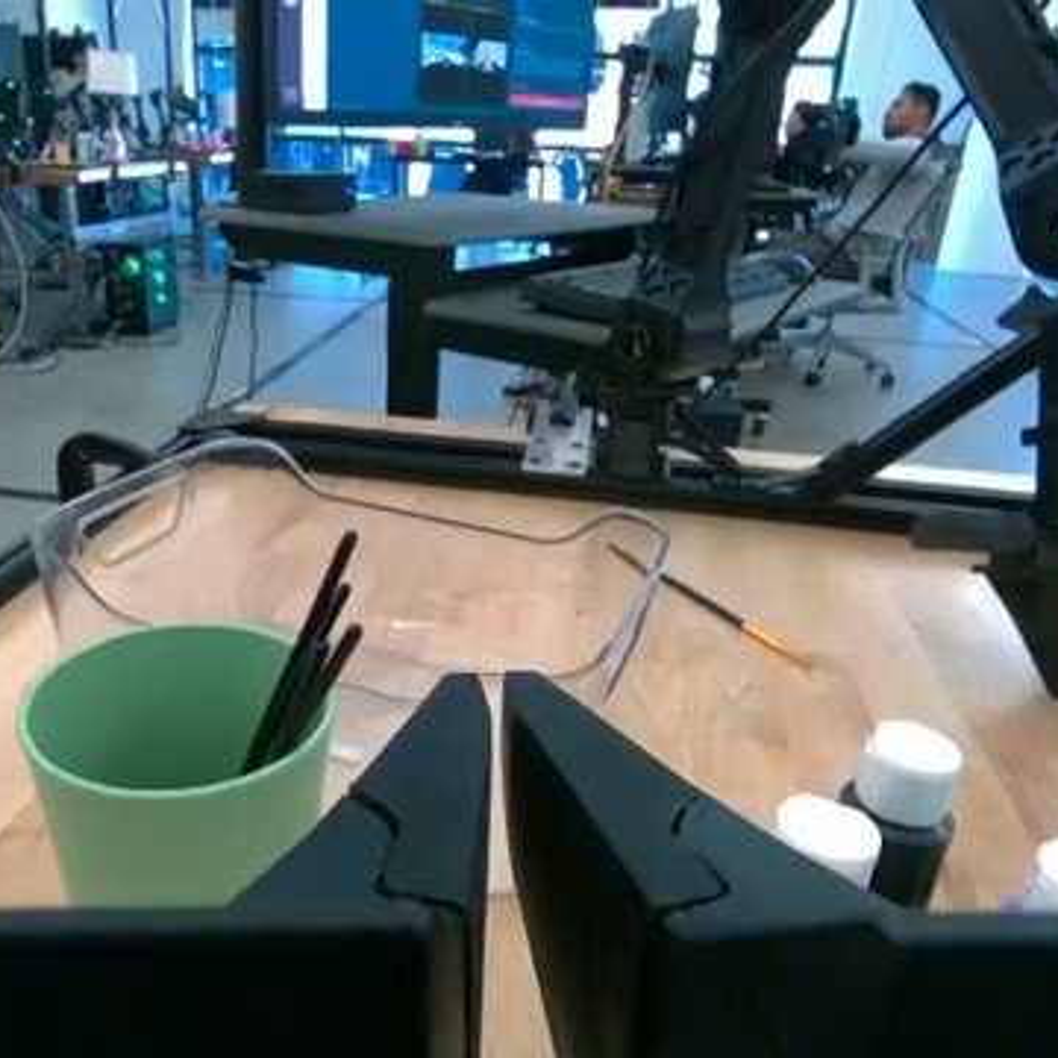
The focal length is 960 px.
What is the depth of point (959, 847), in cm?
40.0
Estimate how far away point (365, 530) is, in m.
0.689
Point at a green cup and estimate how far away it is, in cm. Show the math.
Pixel: (168, 827)
Edges: (34, 769), (325, 761)
Size in pixels = sqrt((325 - 34)^2 + (769 - 761)^2) = 291 px
True size ≈ 7.3 cm
Distance = focal length * true size / size in pixels = 960 * 7.3 / 291 = 24.1 cm
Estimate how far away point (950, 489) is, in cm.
74.3
